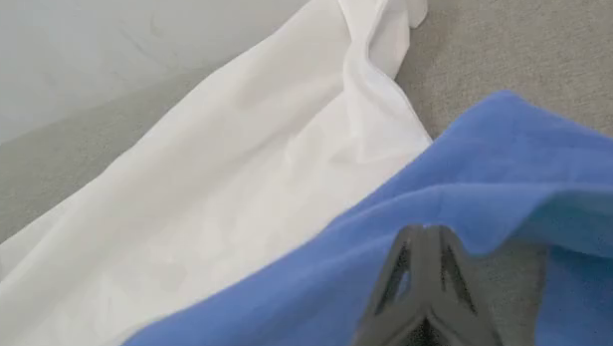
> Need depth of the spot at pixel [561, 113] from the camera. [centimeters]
About 20.7 cm
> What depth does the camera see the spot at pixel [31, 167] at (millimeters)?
About 477 mm
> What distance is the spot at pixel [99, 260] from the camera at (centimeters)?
About 28.6 cm
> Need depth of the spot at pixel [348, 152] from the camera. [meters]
About 0.235 m
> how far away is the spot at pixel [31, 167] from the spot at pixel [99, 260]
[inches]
About 9.2 in
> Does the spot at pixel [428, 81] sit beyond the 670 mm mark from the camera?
No
